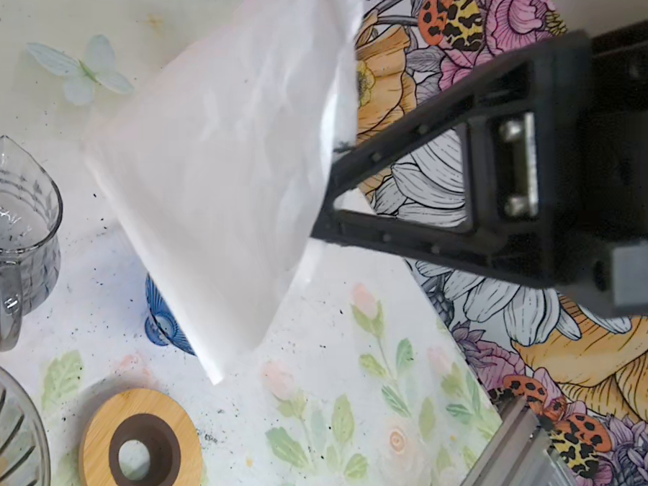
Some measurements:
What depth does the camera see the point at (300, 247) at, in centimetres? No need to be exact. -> The point at (300, 247) sits about 18 centimetres away.
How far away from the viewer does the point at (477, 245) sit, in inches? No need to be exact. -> Somewhere near 7 inches.
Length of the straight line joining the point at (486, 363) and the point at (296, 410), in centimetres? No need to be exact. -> approx 40 centimetres
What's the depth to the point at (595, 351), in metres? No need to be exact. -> Close to 0.73 metres.
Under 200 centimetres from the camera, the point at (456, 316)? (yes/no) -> Yes.
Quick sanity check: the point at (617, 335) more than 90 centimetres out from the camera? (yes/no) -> No.
